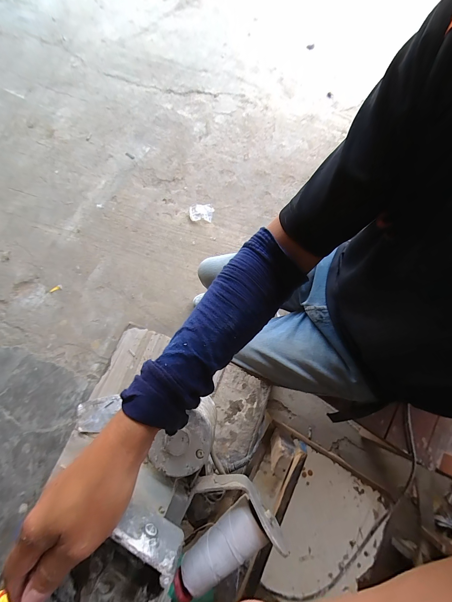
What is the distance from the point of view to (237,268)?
0.251 metres

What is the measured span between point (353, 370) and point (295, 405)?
0.578m

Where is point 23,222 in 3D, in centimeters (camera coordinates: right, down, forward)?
(-97.0, -37.8, 112.0)

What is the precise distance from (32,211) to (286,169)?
4.215 ft

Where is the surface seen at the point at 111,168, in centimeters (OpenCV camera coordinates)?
(-60.6, -70.2, 123.4)

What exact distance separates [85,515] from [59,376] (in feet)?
3.256

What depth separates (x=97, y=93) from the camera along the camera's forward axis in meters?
1.338

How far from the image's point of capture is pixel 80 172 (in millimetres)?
1188

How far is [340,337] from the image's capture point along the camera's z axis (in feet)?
1.411

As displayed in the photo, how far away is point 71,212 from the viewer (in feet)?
3.777

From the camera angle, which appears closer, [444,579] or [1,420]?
[444,579]

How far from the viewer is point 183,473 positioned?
26.9 centimetres

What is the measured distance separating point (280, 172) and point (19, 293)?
4.549 feet

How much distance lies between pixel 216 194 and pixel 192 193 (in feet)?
0.397

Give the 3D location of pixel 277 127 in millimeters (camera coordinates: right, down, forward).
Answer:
(287, -964, 1295)

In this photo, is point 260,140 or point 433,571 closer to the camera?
point 433,571

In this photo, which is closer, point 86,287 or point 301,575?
point 301,575

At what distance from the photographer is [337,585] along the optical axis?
21.27 inches

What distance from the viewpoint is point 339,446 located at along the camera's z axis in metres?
0.894

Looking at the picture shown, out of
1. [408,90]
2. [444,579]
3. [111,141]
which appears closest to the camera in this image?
[408,90]

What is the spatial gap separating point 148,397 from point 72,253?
1.147 metres

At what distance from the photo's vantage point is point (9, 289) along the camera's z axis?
104.5 cm

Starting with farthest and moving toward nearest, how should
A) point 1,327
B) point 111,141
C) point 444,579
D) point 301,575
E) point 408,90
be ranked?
point 111,141
point 1,327
point 301,575
point 444,579
point 408,90
